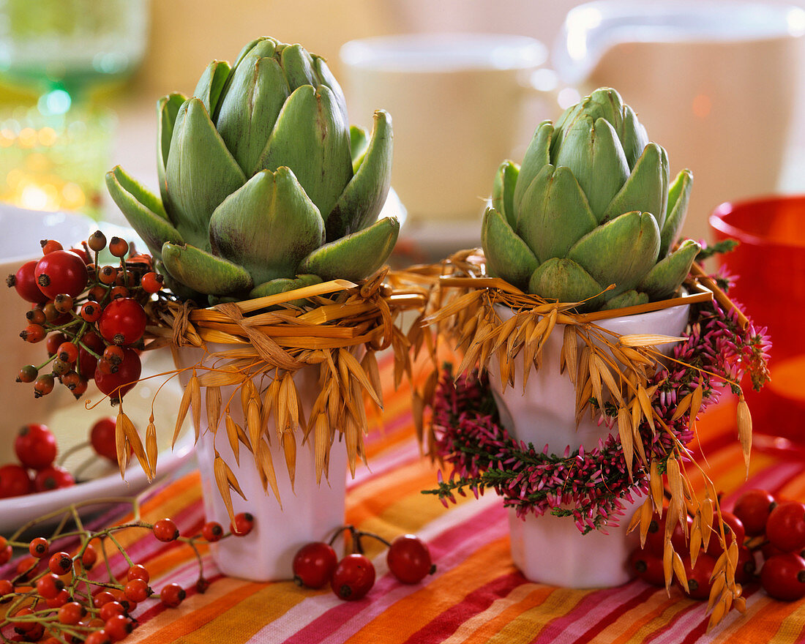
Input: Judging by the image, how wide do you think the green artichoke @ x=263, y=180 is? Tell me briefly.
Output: 83 millimetres
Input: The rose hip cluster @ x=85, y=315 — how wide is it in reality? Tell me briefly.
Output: roughly 49 millimetres
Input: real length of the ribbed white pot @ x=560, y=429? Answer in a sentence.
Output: I'd guess 85 millimetres.
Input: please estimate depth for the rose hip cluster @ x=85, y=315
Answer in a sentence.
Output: I'd estimate 396 millimetres.
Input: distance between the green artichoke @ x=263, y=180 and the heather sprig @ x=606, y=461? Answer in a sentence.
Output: It comes to 131 millimetres.
